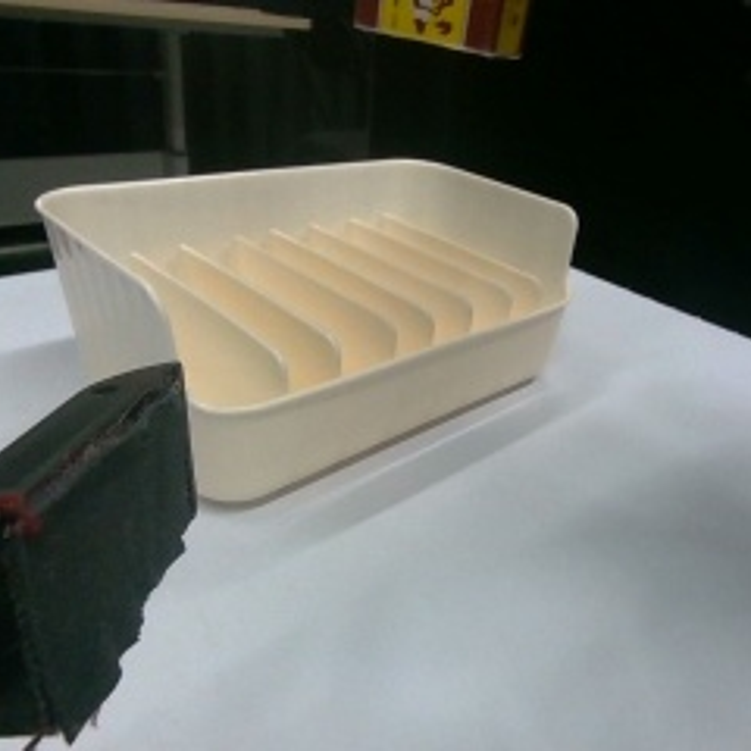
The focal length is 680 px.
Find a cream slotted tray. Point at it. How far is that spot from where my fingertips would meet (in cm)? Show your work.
Where the fingertips would meet: pixel (489, 421), depth ≈ 11.4 cm
Cream slotted tray: pixel (345, 289), depth ≈ 32.3 cm
Ahead = object depth - fingertip depth = 32.3 - 11.4 = 20.9 cm
Right of the fingertips ≈ -5.1 cm
Down from the fingertips ≈ -4.9 cm
Straight-line distance = sqrt(ahead^2 + right^2 + down^2) = sqrt(20.9^2 + (-5.1)^2 + (-4.9)^2) = 22.1 cm
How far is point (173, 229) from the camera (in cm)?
32.7
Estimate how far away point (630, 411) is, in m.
0.368
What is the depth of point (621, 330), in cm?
46.3
